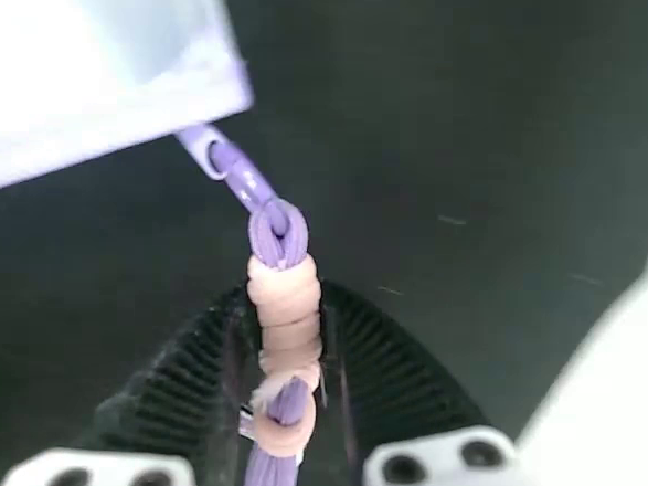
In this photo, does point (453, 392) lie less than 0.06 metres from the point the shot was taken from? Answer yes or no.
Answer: no
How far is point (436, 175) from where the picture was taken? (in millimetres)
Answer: Roughly 200 millimetres from the viewpoint.
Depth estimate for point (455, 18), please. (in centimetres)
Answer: Estimated at 17.5 centimetres.
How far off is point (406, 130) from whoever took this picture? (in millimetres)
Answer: Around 187 millimetres.
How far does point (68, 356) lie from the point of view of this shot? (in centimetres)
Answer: Around 17.4 centimetres.
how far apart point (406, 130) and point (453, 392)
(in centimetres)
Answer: It comes to 11.8 centimetres.
